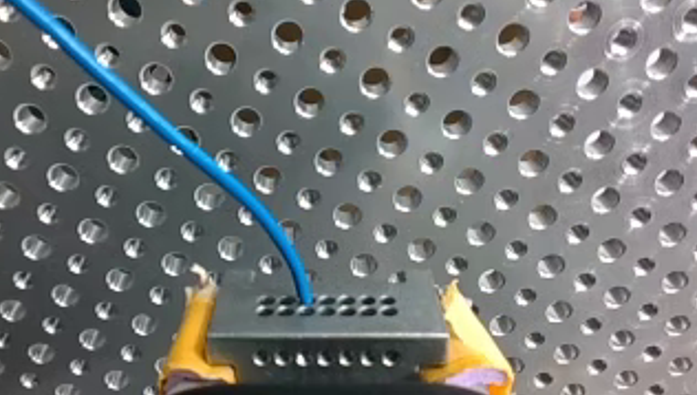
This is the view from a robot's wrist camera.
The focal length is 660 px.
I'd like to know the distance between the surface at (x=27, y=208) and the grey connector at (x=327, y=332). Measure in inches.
My estimate is 5.4 inches.

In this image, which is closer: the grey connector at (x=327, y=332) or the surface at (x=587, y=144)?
The grey connector at (x=327, y=332), by the look of it.

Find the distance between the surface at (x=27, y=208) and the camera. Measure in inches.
8.1 inches.

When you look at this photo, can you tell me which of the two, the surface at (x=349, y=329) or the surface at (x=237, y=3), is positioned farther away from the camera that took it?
The surface at (x=237, y=3) lies farther out.

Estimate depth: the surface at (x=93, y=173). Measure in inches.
It's roughly 8.0 inches from the lens.

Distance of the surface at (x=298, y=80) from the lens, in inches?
Estimated at 7.6 inches.

